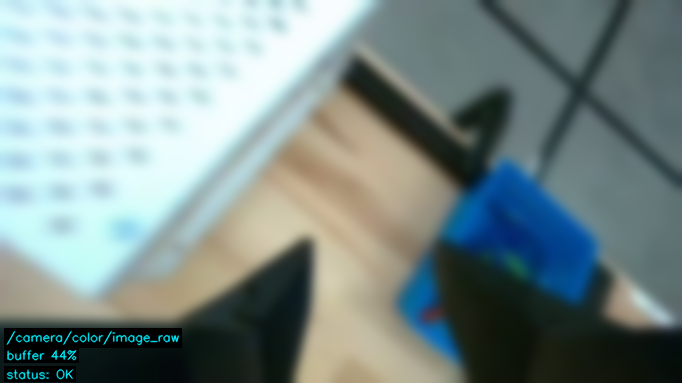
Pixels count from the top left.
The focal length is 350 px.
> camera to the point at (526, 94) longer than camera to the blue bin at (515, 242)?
Yep
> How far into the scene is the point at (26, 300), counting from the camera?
Around 21.4 cm
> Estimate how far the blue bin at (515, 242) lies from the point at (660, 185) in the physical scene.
Around 197.0 cm
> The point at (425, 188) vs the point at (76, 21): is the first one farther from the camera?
Yep
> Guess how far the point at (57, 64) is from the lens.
Around 12.2 cm
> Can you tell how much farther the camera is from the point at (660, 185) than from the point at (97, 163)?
Around 157.6 cm
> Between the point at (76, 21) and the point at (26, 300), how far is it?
Around 18.4 cm
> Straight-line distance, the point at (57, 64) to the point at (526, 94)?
Around 178.2 cm
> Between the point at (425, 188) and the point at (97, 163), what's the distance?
Around 25.6 cm
